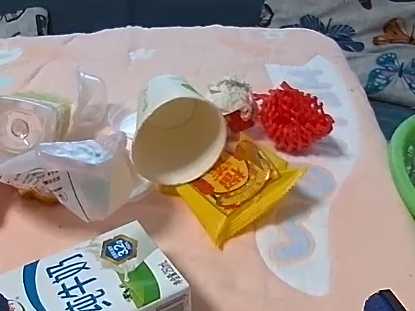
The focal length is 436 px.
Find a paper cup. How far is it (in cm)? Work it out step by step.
Location: (178, 138)
Endpoints: (135, 126), (226, 140)
Size in the image = √((226 − 135)² + (140 − 126)²) = 92 px
Physical size ≈ 6.9 cm
Distance = focal length × physical size ÷ size in the image = 436 × 6.9 ÷ 92 = 32.7 cm
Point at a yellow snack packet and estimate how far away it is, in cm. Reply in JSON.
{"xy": [240, 184], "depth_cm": 31.7}
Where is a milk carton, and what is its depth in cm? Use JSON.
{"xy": [98, 308], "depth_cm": 21.1}
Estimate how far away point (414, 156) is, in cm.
41.8
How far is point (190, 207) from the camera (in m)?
0.34
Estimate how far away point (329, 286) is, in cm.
26.8
